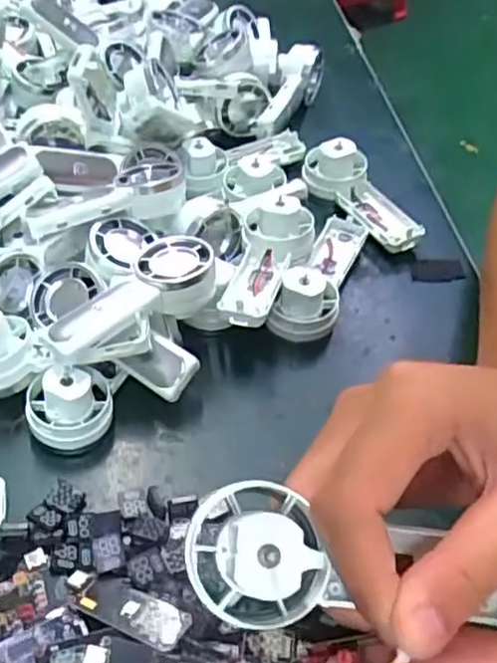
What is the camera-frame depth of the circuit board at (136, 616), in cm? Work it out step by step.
Opposite edges: (67, 578), (183, 636)
True size across the line of sight: about 5.0 cm
Apparent size = sqrt((183 - 67)^2 + (636 - 578)^2) = 130 px
Focal length: about 690 px
Depth = focal length * true size / apparent size = 690 * 5.0 / 130 = 26.5 cm
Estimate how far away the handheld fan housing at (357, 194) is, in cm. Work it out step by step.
Opposite edges: (314, 147), (401, 252)
True size across the line of sight: about 8.3 cm
Apparent size = sqrt((401 - 314)^2 + (252 - 147)^2) = 136 px
Depth = focal length * true size / apparent size = 690 * 8.3 / 136 = 42.1 cm
